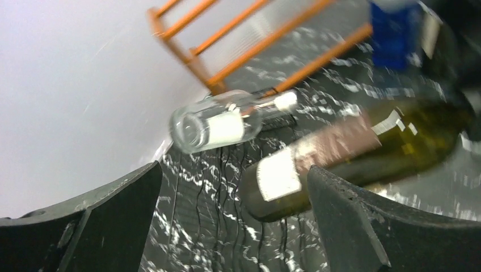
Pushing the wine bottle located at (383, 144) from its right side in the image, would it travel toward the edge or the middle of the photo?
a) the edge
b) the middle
b
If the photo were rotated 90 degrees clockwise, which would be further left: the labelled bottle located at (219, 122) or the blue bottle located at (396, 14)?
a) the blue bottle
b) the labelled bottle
b
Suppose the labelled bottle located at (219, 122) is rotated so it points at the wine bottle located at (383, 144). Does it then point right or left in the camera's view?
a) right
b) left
a
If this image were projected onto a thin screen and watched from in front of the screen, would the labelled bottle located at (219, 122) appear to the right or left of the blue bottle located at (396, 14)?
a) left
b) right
a
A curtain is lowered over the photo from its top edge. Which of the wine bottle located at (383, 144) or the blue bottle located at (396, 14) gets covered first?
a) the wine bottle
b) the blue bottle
b
